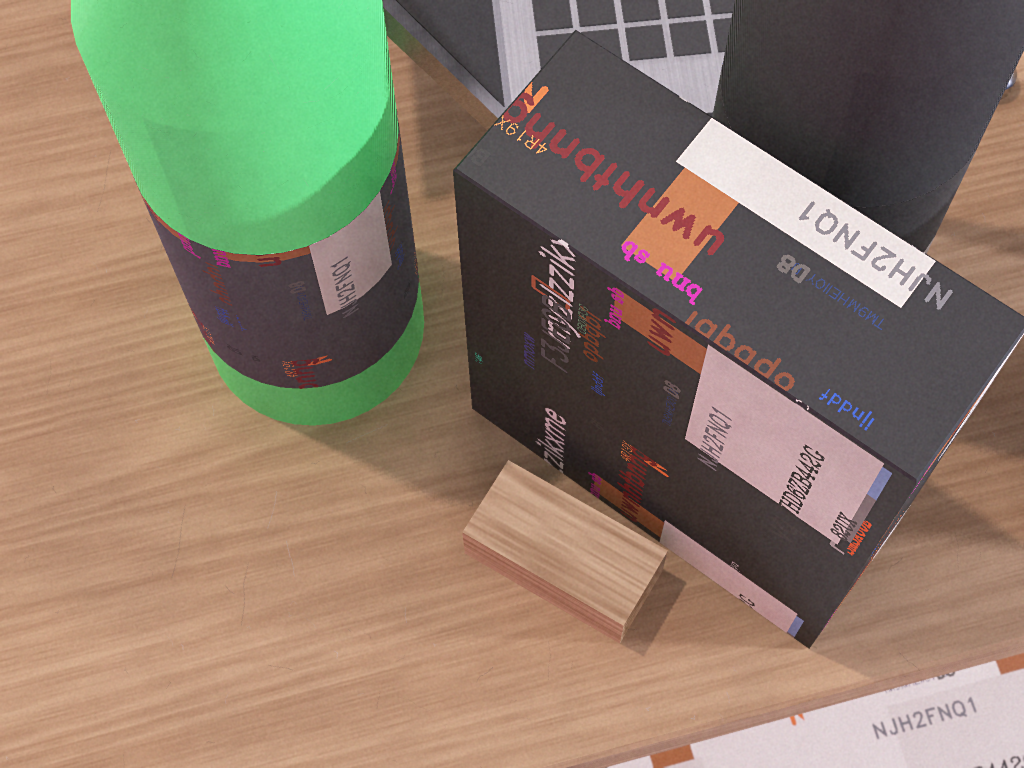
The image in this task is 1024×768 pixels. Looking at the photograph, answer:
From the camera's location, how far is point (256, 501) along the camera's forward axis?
688 millimetres

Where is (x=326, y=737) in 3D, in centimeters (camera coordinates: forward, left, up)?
(65.4, 6.9, -13.1)

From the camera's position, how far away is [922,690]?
1453mm

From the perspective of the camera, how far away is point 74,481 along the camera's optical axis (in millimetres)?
692

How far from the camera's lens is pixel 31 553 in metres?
0.681

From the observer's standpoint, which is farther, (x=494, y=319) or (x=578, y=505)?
(x=578, y=505)

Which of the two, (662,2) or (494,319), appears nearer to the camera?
(494,319)

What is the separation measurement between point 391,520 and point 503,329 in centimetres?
11.9

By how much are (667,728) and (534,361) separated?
152 mm

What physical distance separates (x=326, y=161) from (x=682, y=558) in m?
0.240

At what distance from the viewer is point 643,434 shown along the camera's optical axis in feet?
1.948

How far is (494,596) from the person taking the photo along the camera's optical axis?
674mm

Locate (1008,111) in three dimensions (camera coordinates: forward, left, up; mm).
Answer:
(750, -212, 116)

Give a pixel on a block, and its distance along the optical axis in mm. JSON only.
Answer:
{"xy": [564, 551], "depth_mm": 651}

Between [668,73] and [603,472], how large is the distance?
0.190m

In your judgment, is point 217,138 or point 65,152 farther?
point 65,152

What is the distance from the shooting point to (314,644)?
66.7cm

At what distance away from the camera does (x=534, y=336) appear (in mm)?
587
